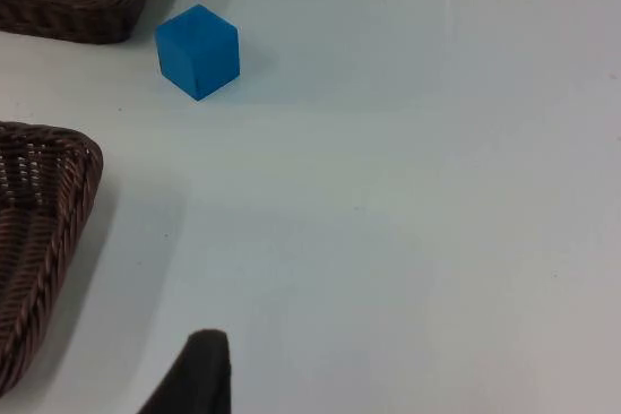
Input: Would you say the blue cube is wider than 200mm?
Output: No.
